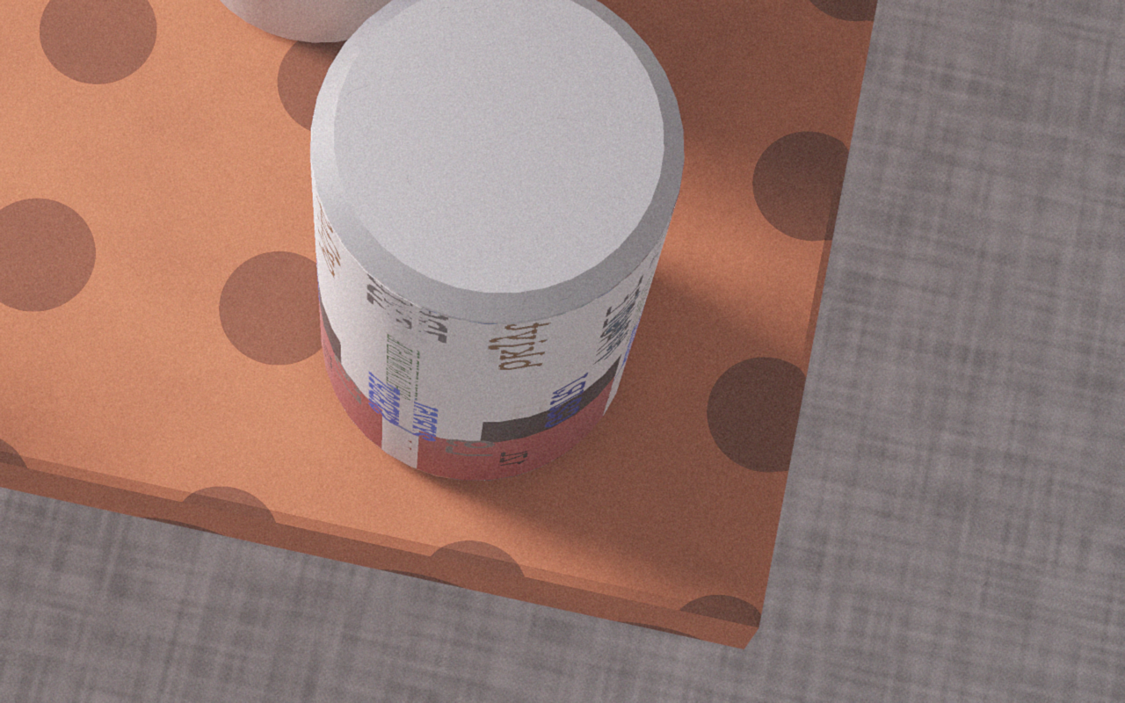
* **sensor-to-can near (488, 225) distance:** 19.0 inches
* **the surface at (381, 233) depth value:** 18.9 inches
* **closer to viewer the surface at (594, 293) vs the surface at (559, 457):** the surface at (594, 293)
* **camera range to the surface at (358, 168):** 19.0 inches
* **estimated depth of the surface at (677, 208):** 24.2 inches
